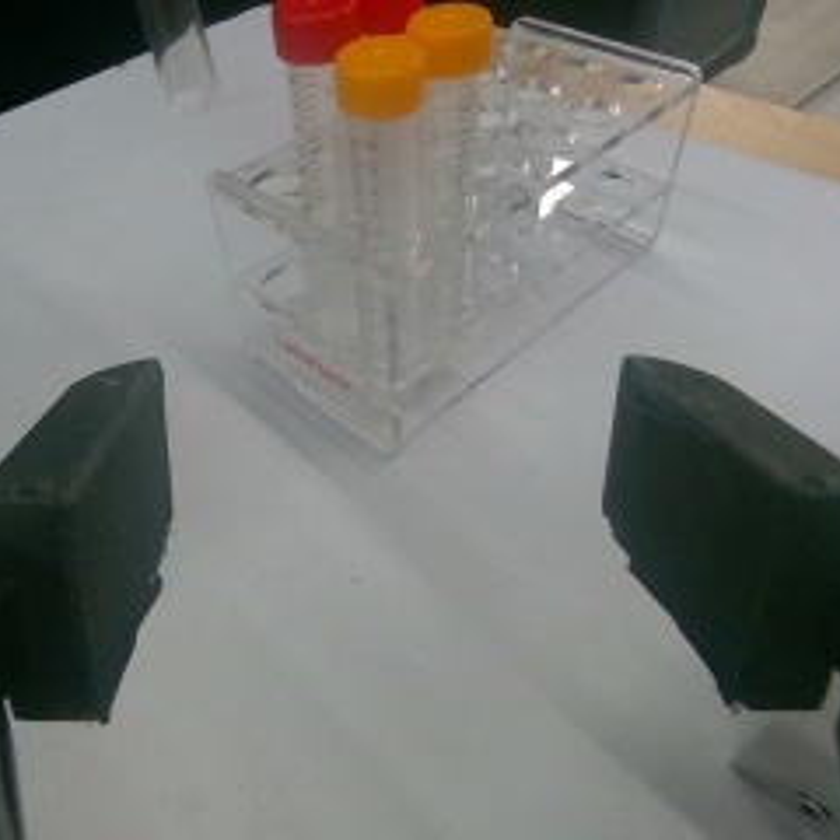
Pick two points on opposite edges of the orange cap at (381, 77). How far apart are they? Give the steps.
Actual size ≈ 1.9 cm
Edge pixels: (337, 77), (421, 77)
Size in pixels = 421 - 337 = 84 px
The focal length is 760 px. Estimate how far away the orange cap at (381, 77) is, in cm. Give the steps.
Distance = focal length · actual size / size in pixels = 760 · 1.9 / 84 = 17.2 cm
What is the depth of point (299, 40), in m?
0.18
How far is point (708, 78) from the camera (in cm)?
171.8
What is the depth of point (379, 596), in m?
0.21
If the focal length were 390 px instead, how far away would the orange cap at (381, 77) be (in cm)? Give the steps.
Distance = focal length · actual size / size in pixels = 390 · 1.9 / 84 = 8.8 cm
